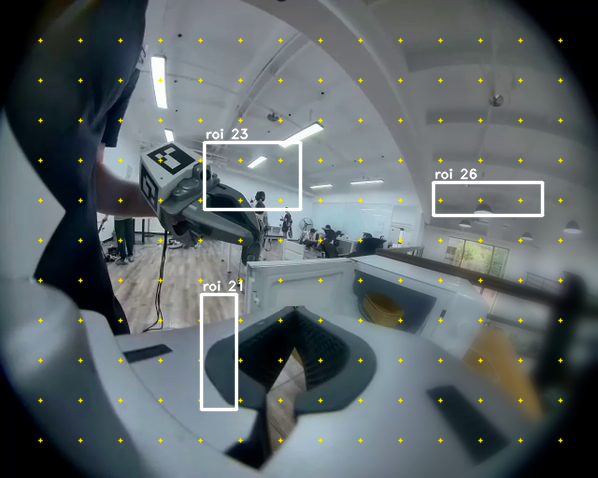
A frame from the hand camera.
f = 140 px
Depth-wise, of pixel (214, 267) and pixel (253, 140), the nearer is pixel (214, 267).
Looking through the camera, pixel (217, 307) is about 1.59 m away.
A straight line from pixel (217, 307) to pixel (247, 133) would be 4.43 m long.
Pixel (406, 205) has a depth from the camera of 4.25 m.
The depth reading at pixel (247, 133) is 3.47 m.
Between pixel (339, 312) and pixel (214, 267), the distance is 3.08 m.
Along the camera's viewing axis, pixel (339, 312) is 0.52 m out.
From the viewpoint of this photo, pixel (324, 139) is 3.54 m away.
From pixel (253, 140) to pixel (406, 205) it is 5.59 m.
